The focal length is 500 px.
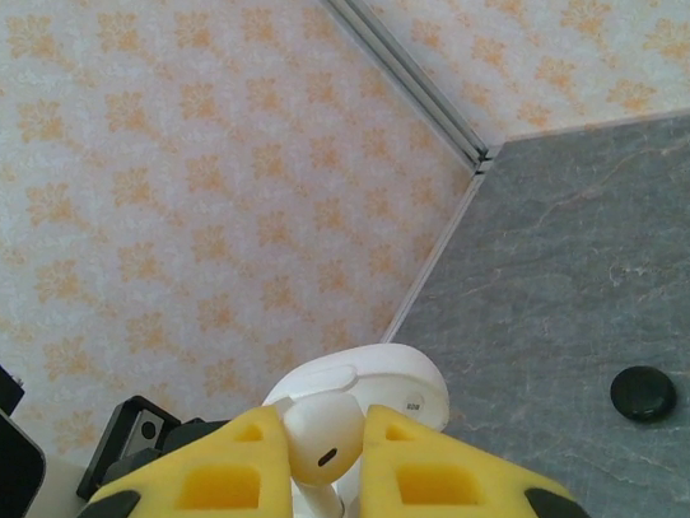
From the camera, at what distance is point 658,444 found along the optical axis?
41.5cm

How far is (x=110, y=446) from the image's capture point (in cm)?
16.9

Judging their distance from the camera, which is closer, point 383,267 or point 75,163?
point 75,163

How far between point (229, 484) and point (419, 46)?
776mm

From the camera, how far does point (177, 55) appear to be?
24.75 inches

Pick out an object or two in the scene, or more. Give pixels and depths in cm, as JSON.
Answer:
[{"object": "open lid", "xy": [376, 379], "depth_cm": 10.2}, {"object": "small white plastic earbud", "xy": [322, 441], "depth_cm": 8.5}, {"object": "small round black disc", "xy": [643, 395], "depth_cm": 42.7}]

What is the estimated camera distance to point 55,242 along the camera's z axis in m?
0.58

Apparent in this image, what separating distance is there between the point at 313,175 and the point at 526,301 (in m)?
0.35

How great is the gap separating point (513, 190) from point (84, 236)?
0.58 m

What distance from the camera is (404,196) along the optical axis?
0.83 meters

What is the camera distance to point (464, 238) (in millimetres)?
750

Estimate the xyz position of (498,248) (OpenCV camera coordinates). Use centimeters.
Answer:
(20.9, -1.4, 68.5)

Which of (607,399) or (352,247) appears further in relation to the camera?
(352,247)

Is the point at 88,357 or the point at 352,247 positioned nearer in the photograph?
the point at 88,357

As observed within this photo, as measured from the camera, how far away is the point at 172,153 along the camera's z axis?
63.6cm

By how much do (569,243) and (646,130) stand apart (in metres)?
0.18

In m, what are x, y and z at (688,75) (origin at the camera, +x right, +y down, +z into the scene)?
(0.383, -0.205, 0.558)

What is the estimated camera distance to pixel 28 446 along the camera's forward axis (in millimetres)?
119
